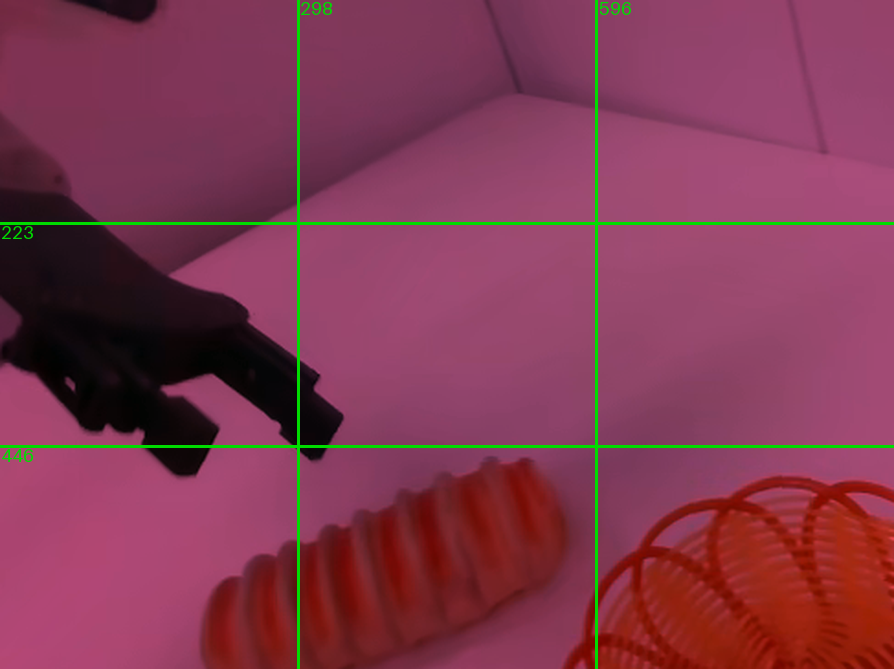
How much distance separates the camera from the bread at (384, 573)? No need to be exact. 16 in.
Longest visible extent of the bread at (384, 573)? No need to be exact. 6 in.
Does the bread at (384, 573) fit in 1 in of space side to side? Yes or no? No.
